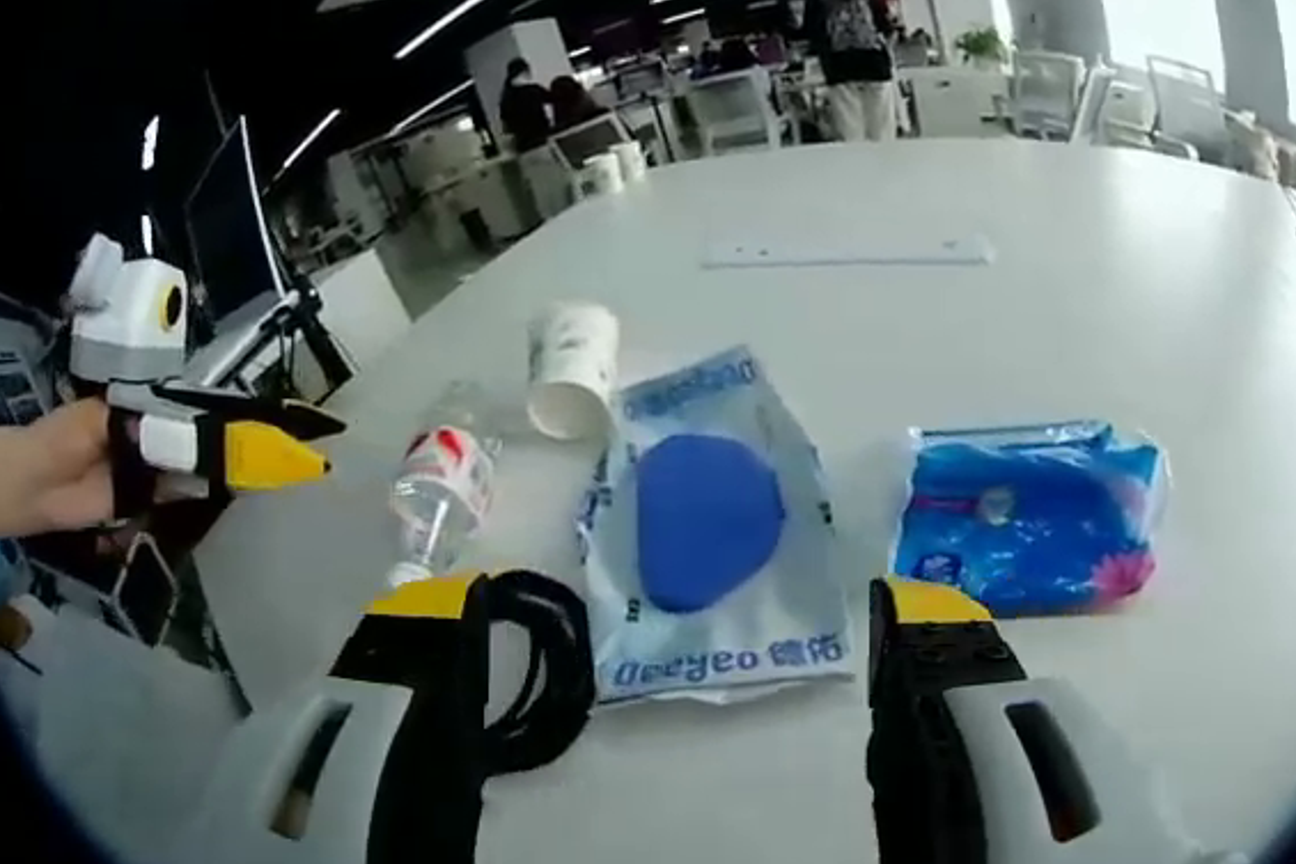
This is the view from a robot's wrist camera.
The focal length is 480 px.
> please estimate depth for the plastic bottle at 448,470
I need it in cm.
25.9 centimetres
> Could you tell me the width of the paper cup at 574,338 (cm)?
5.9 centimetres
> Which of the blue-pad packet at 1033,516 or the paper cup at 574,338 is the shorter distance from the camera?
the blue-pad packet
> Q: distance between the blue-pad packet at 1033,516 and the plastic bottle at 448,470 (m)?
0.309 metres
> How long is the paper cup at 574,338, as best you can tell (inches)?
3.8 inches
